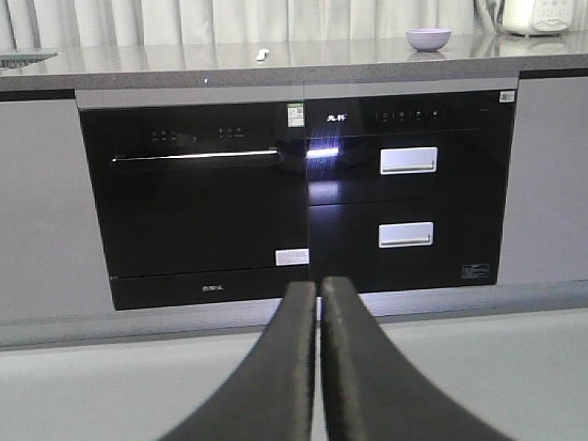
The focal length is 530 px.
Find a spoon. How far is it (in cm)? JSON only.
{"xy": [263, 53], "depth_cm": 156.8}
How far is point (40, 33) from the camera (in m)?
1.910
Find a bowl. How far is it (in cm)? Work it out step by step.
Position in the image: (428, 38)
Edge pixels: (408, 40), (448, 40)
Size in the image = 448 − 408 = 40 px
Actual size ≈ 11.4 cm
Distance from the camera = focal length × actual size ÷ size in the image = 530 × 11.4 ÷ 40 = 151.1 cm
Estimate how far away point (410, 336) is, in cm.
161.8
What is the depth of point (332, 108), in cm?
144.4
